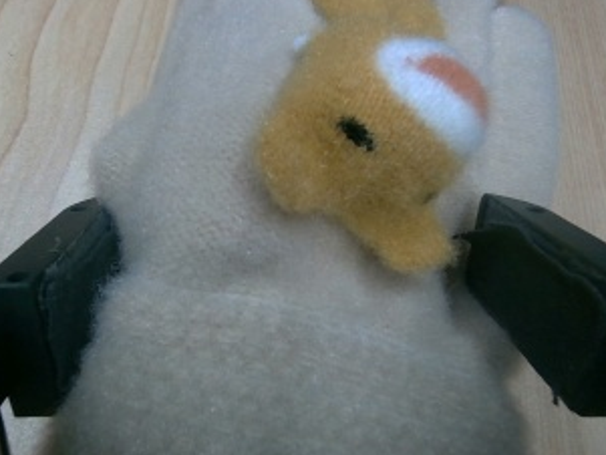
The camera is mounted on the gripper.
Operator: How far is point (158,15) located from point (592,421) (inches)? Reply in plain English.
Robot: As the crow flies, point (158,15) to point (592,421) is 6.3 inches.
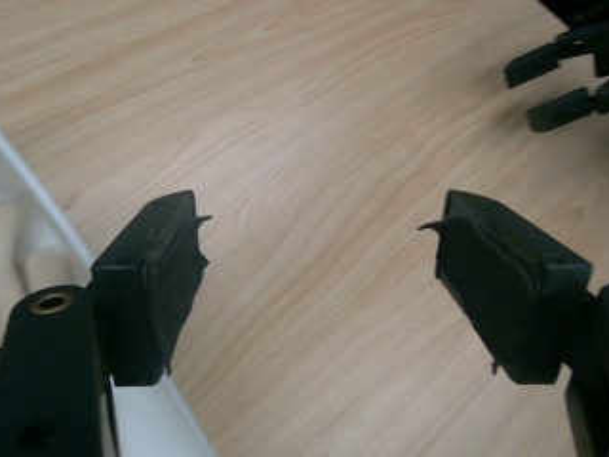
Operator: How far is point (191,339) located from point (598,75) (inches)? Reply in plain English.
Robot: As the crow flies, point (191,339) to point (598,75) is 15.2 inches.
